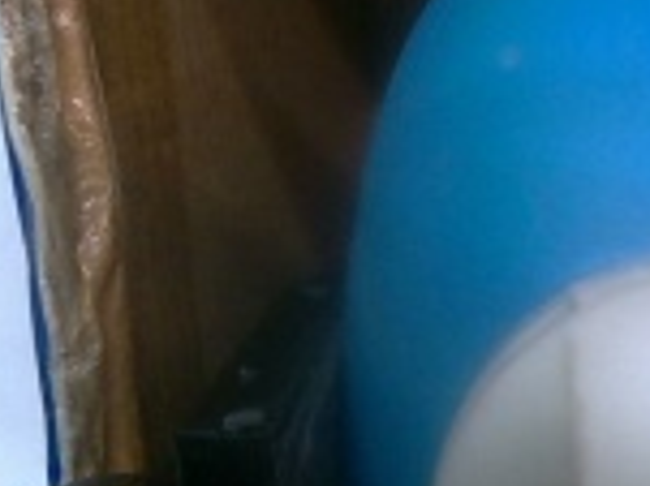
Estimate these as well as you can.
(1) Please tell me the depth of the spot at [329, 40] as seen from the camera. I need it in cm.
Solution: 18.0 cm.
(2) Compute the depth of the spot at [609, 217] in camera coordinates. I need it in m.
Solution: 0.066 m.
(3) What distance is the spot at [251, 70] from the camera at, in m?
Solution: 0.135 m.
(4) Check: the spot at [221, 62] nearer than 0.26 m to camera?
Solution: Yes.
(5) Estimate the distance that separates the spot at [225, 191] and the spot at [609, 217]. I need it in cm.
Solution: 4.9 cm.
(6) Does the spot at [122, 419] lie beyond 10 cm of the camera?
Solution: No.
